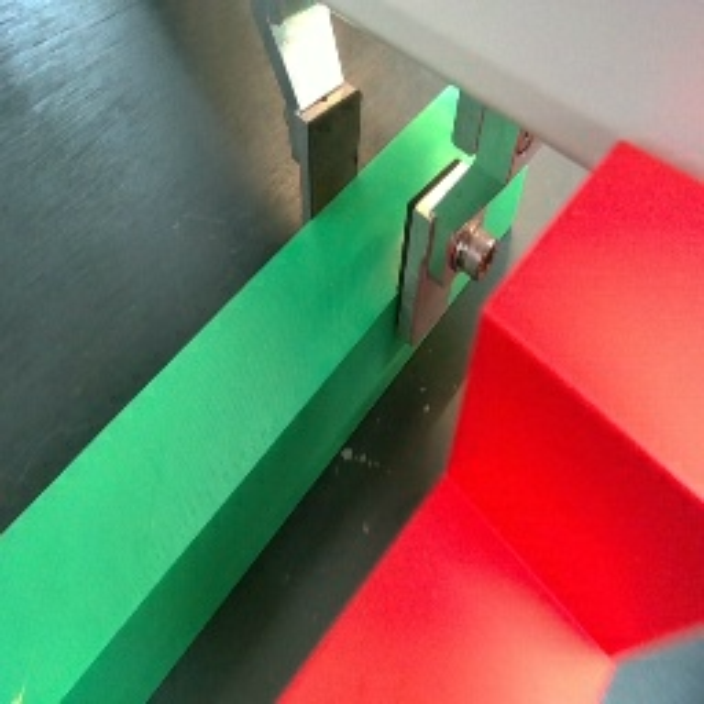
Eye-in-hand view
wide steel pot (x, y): No wide steel pot in view
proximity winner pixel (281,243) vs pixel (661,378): Pixel (661,378)
